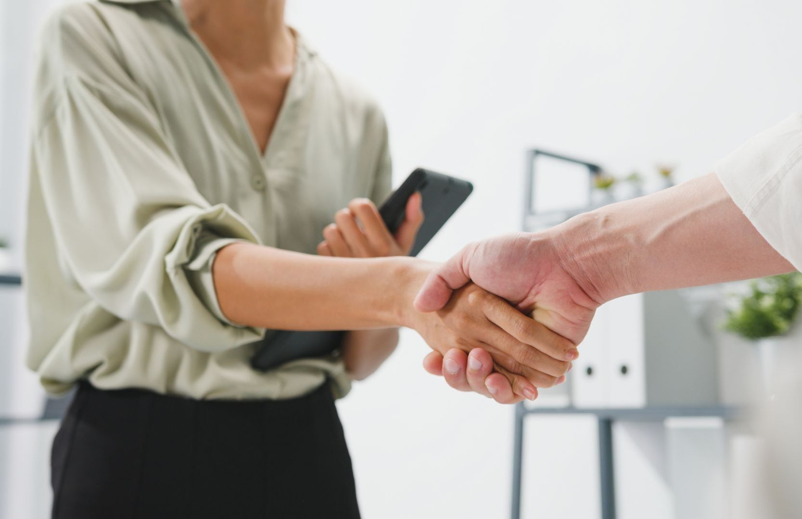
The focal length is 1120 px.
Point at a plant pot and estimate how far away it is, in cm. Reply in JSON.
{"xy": [770, 362], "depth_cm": 196.2}
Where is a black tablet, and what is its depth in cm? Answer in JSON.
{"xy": [392, 216], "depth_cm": 107.6}
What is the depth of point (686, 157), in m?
2.276
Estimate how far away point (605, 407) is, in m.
1.974
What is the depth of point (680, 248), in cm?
85.9
